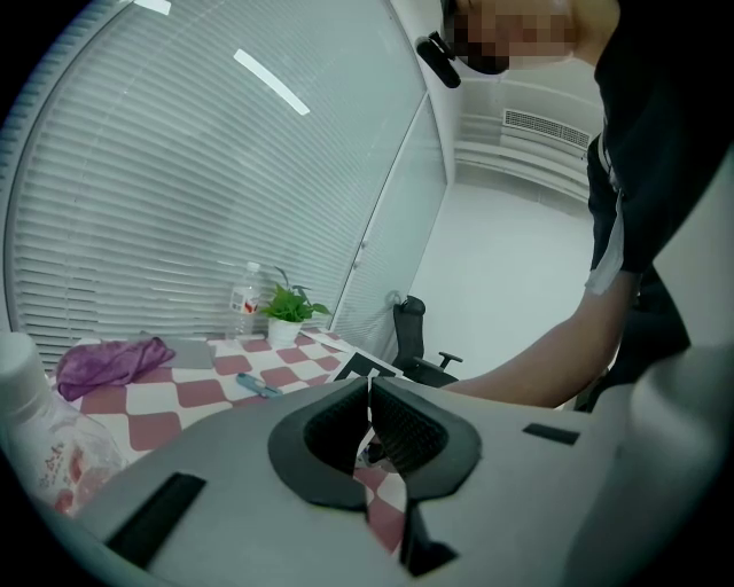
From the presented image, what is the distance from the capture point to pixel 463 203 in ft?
5.609

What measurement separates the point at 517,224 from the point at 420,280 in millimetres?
1299

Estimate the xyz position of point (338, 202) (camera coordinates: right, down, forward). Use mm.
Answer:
(-115, -358, 630)

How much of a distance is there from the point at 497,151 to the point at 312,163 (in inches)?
80.82

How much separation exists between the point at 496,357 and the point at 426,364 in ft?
3.165

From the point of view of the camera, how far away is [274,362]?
408mm

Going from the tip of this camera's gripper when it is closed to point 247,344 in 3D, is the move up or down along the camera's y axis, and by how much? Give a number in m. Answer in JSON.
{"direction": "down", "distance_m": 0.092}

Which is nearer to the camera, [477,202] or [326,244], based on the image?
[326,244]

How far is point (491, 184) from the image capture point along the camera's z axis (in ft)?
5.252

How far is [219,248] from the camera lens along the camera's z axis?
1.169 feet

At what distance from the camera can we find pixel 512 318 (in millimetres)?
1459

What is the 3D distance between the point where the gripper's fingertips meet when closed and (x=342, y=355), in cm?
51.8

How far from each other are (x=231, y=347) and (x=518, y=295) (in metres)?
2.197

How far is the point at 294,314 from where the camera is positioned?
0.463m

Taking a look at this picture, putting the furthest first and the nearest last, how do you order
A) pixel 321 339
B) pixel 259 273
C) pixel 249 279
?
pixel 321 339 > pixel 259 273 > pixel 249 279

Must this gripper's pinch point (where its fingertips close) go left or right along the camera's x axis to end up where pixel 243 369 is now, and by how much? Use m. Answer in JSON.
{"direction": "left", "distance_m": 0.295}

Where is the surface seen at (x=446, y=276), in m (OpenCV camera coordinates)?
(0.830, -0.171, 1.727)

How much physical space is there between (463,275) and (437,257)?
1.117 ft

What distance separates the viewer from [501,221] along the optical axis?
1.548 meters

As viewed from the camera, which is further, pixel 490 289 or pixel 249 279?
pixel 490 289

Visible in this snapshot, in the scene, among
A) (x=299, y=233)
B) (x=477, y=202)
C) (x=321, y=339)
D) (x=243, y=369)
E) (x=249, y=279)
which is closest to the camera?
(x=243, y=369)

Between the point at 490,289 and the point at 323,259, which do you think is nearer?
the point at 323,259

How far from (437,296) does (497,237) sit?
3.047ft

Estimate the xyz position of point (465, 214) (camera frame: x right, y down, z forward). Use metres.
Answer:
(1.090, -0.880, 1.698)

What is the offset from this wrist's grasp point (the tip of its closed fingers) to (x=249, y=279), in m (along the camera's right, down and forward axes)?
(-0.298, -0.088, 0.265)

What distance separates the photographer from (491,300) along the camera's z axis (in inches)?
61.03

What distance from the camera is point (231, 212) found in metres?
0.348
